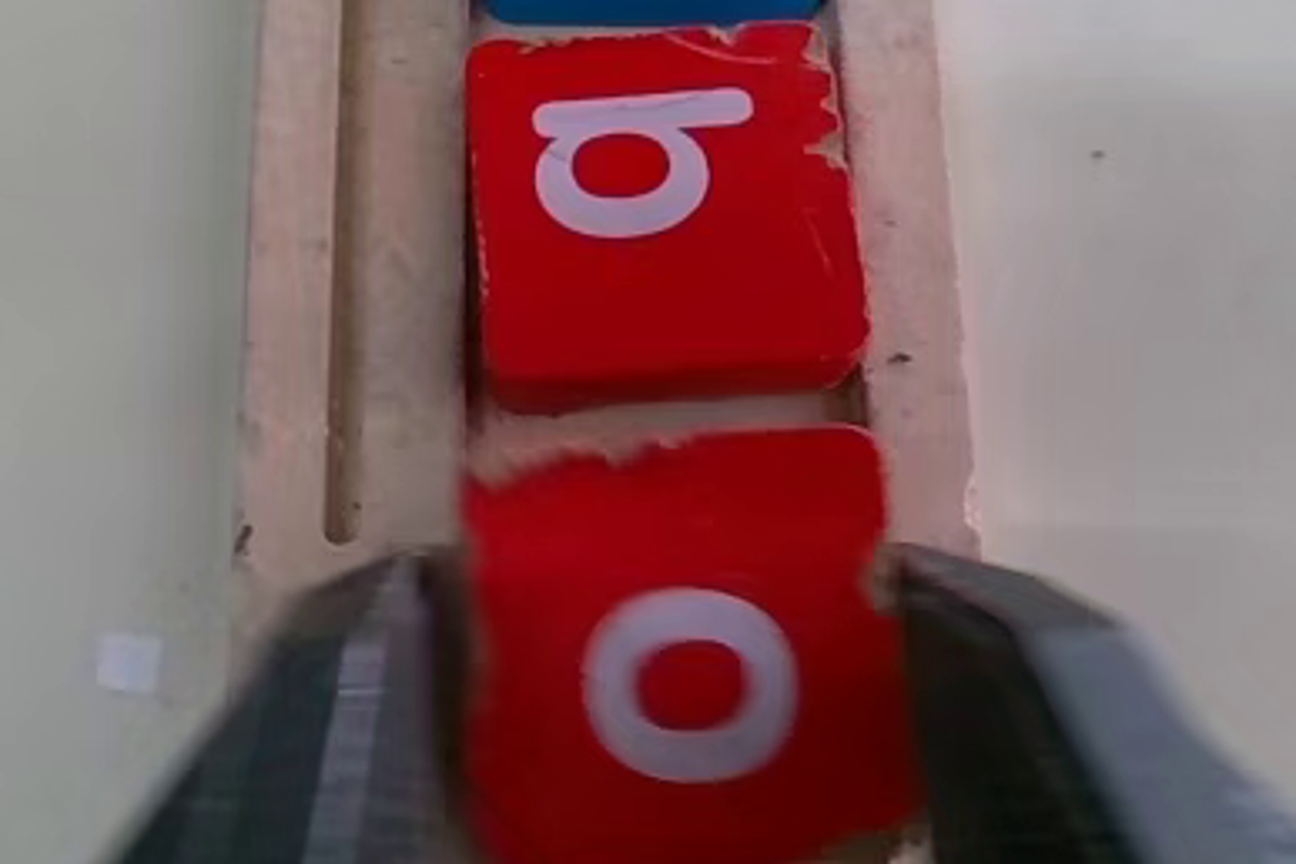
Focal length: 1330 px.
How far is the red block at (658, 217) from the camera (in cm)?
10.6
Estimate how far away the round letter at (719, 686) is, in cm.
8.8
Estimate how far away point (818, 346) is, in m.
0.103
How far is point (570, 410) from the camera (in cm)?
10.7
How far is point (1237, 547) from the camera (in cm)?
11.2
